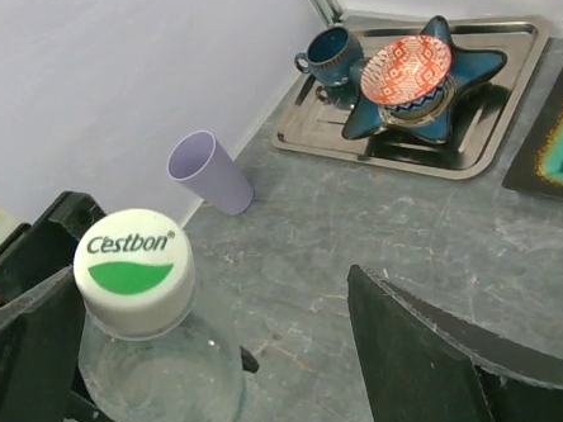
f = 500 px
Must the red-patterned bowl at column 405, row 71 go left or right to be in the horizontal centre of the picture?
left
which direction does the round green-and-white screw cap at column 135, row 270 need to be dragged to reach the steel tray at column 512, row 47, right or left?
right
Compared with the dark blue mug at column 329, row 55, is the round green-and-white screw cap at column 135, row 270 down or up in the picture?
down
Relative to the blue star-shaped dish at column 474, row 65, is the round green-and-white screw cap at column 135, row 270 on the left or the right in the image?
left
